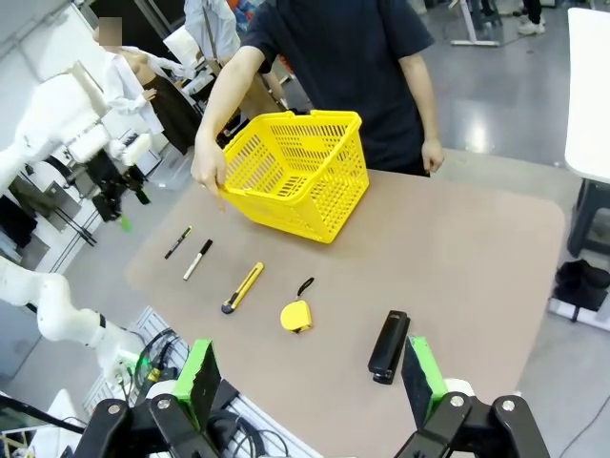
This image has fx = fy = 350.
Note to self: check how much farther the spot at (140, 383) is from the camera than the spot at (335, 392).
approximately 1.2 feet

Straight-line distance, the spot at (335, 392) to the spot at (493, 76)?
approximately 8.9 feet

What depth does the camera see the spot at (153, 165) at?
approximately 12.9 feet

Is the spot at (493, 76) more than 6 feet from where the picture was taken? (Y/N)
Y

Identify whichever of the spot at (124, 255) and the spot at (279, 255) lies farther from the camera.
the spot at (124, 255)

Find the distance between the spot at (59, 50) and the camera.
approximately 9.4 feet

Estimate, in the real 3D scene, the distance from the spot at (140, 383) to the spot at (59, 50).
approximately 13.2 feet

